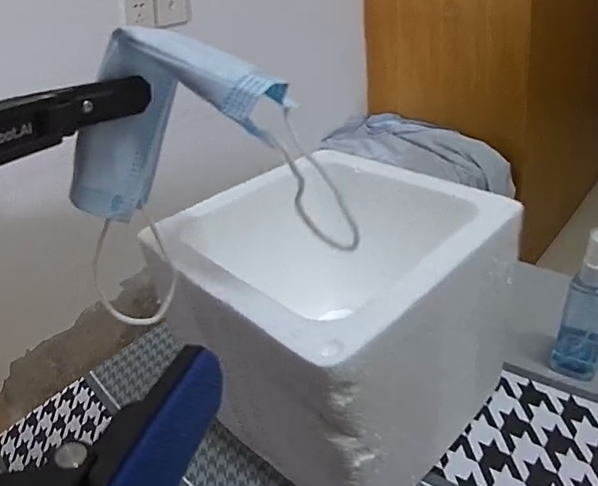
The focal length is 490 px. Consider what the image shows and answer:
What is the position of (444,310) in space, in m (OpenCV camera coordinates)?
(0.071, 0.034, 0.234)

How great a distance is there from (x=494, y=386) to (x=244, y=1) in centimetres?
117.0

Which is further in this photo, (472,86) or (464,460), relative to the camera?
(472,86)

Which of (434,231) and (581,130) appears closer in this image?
(434,231)

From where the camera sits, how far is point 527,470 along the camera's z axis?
0.280 m

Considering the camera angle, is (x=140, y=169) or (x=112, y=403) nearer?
(x=140, y=169)

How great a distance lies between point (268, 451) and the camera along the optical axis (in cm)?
30.3

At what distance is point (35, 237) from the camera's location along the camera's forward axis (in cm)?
100.6

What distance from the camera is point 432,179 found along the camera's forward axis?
0.319 metres

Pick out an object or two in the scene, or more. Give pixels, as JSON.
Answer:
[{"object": "foam box", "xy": [341, 305]}]

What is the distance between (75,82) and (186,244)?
0.885 metres

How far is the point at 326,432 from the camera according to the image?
218 mm

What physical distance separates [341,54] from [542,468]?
1441 millimetres

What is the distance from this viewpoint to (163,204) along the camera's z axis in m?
1.229

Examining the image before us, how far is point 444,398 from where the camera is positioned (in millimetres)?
272

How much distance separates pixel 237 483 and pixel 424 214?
23.3 centimetres

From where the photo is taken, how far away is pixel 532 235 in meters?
1.587

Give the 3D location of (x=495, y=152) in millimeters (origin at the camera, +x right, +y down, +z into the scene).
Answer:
(562, -262, 1310)
